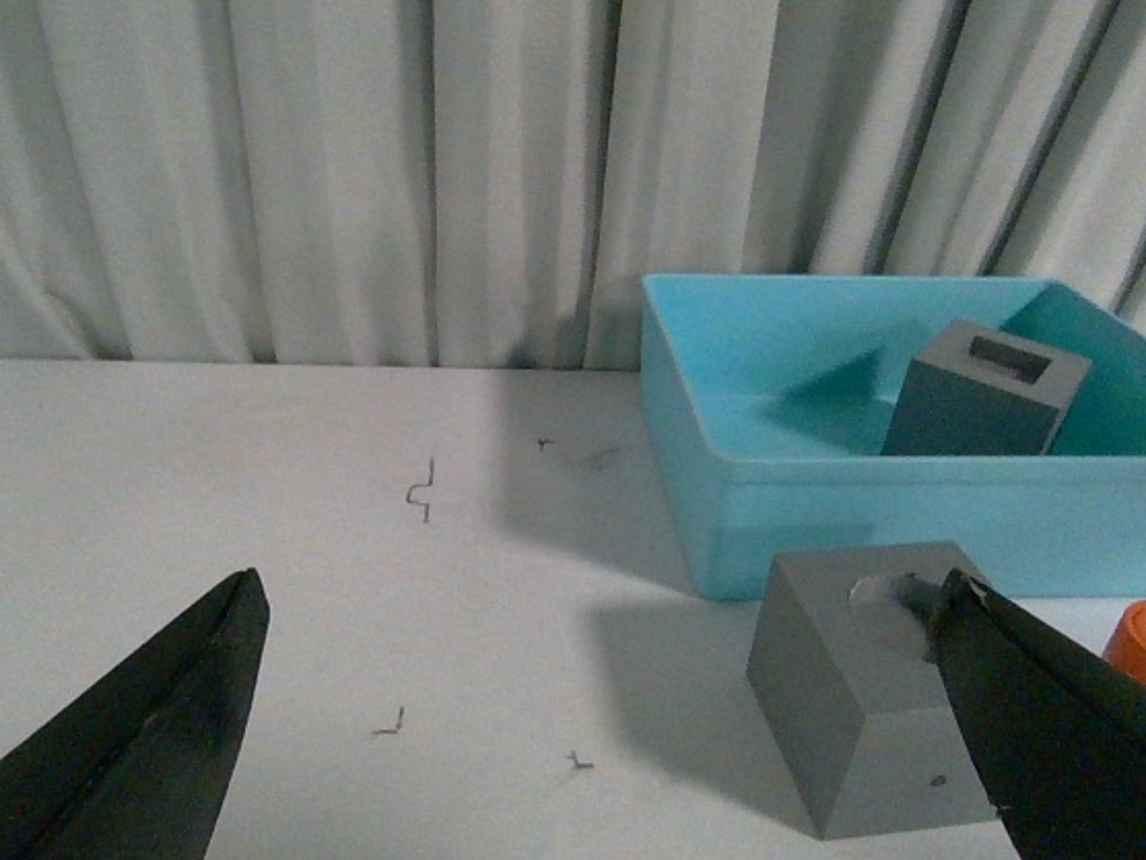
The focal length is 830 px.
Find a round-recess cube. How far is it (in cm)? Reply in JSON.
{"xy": [874, 710], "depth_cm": 29.9}
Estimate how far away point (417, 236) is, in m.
0.610
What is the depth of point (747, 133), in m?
0.564
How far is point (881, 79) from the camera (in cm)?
54.8
